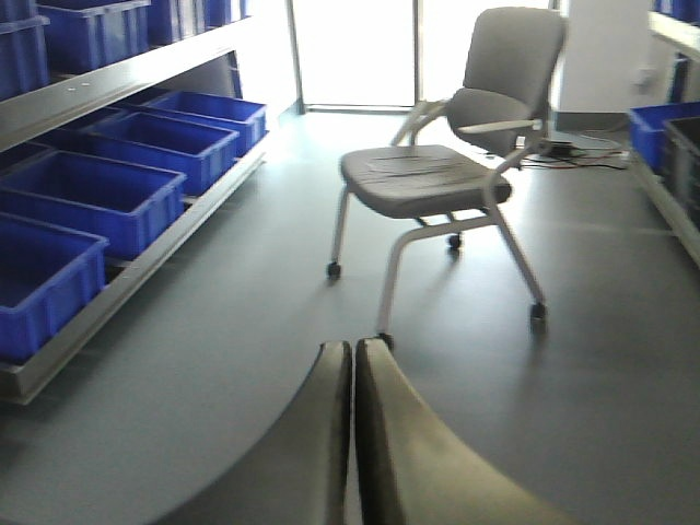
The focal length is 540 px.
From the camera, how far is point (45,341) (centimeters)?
131 cm, roughly.
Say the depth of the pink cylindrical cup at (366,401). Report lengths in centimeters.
I don't see any pink cylindrical cup in this image.
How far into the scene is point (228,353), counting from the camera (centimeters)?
161 cm.
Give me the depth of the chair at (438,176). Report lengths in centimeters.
It's roughly 160 cm from the lens.
